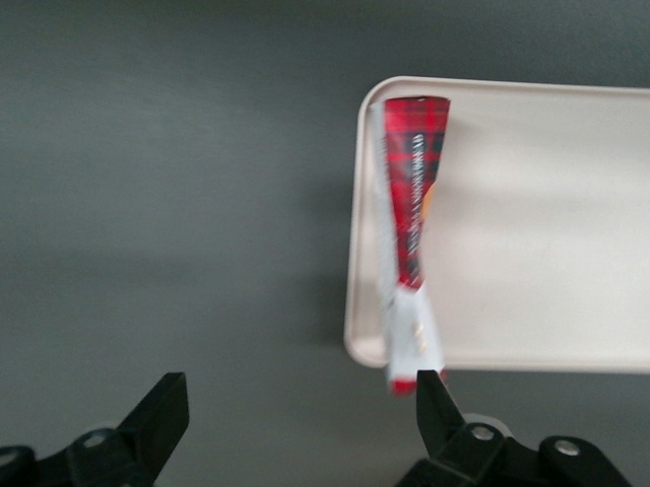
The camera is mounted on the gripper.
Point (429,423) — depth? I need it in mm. Maybe 128 mm.
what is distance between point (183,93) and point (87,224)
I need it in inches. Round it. Around 6 in, point to point.
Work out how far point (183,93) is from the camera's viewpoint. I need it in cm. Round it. 32 cm, roughly.
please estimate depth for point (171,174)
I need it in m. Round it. The camera is 0.34 m from point (171,174).
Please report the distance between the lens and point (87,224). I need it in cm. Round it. Approximately 35 cm.
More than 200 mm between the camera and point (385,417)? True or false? true
